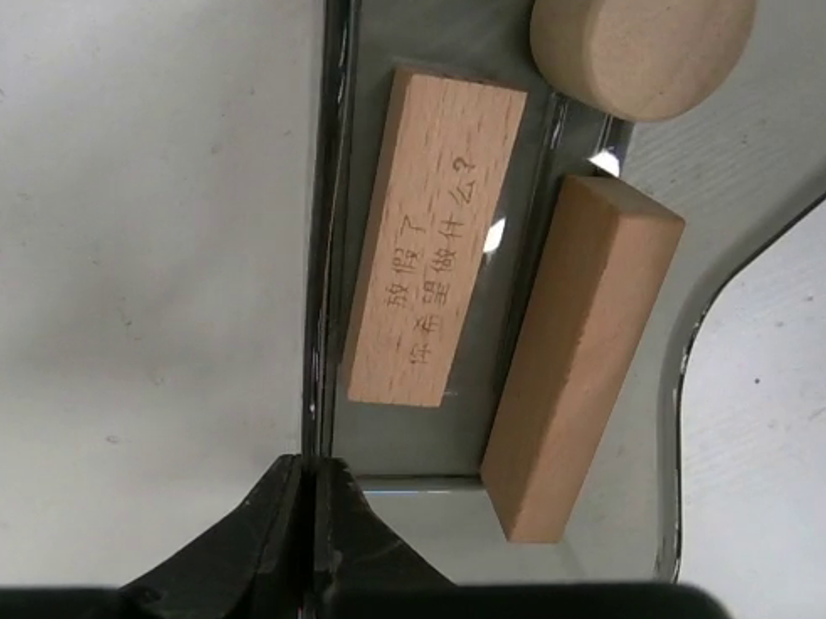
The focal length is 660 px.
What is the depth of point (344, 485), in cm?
12.0
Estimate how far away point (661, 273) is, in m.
0.135
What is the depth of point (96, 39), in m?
0.130
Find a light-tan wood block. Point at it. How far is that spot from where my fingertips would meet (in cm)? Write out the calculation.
Where the fingertips would meet: pixel (308, 469), depth ~ 14.9 cm
Light-tan wood block: pixel (451, 128), depth ~ 12.3 cm
Ahead = object depth - fingertip depth = 12.3 - 14.9 = -2.6 cm
Right of the fingertips ~ 2.8 cm
Down from the fingertips ~ -6.7 cm
Total distance = sqrt(ahead**2 + right**2 + down**2) = sqrt((-2.6)**2 + 2.8**2 + (-6.7)**2) = 7.7 cm
